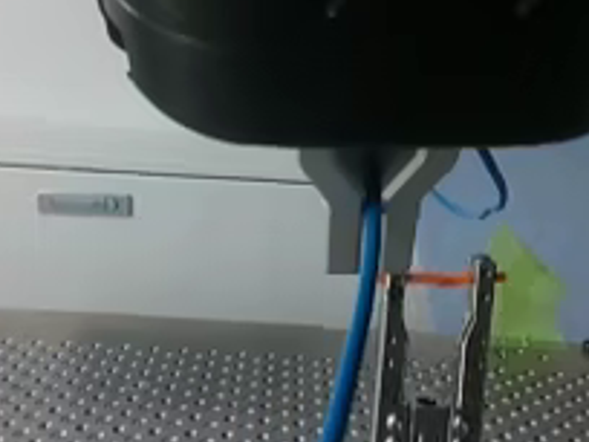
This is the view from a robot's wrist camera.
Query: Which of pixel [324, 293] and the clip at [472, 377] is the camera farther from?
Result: Pixel [324, 293].
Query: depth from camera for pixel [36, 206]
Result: 111.0 cm.
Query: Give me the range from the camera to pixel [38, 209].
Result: 111.1 cm.
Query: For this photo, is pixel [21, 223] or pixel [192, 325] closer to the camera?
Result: Pixel [192, 325].
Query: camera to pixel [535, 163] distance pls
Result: 104.6 cm.
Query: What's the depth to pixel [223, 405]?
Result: 52.3 cm.
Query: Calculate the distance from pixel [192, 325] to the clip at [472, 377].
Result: 42.5 cm.
